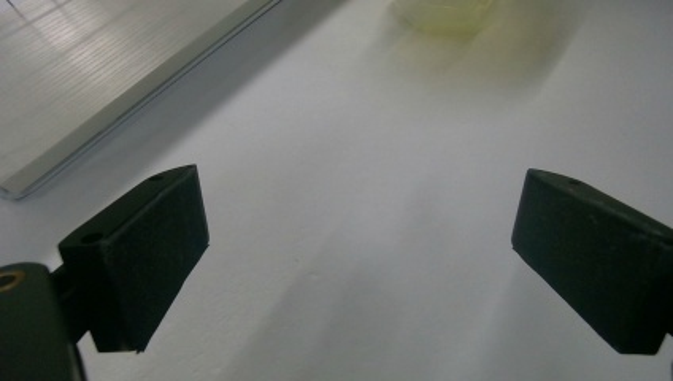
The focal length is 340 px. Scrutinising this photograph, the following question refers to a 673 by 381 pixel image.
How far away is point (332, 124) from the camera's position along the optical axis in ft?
0.596

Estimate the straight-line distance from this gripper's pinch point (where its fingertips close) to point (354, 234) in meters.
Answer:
0.039

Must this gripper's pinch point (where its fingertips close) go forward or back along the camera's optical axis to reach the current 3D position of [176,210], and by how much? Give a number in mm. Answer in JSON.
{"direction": "back", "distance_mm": 28}

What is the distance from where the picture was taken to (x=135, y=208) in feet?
0.243

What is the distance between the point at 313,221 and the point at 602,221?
108 millimetres

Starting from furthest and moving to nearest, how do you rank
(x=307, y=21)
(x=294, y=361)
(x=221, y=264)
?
(x=307, y=21), (x=221, y=264), (x=294, y=361)

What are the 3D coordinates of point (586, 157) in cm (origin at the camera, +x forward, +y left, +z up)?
(15.9, -11.7, 1.5)

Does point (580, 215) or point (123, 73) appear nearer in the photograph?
point (580, 215)

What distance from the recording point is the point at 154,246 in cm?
7.6

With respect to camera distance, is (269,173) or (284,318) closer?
(284,318)

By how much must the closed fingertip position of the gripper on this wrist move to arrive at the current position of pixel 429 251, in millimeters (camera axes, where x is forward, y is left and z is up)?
(30, -28, -19)

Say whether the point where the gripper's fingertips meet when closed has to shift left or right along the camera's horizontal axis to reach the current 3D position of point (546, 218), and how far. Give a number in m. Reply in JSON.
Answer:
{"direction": "right", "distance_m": 0.036}

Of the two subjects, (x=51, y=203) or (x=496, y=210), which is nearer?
(x=496, y=210)

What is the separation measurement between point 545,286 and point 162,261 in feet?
0.436

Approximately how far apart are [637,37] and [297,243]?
0.225 metres

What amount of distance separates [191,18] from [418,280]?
20.7 cm

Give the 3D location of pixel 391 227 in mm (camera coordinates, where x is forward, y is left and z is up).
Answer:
(149, -24, -16)

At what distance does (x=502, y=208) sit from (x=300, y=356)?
0.339 feet

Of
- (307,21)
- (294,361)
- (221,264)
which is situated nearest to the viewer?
(294,361)

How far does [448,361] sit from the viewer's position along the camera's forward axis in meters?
0.121

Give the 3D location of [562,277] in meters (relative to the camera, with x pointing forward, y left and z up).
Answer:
(0.073, -0.049, -0.019)

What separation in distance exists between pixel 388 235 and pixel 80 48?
0.721 ft

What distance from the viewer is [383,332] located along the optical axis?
12.7 centimetres

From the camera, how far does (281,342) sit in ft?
0.422

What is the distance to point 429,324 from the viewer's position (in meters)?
0.128

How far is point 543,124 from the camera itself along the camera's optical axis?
6.71 inches

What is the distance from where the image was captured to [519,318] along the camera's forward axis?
0.126 meters
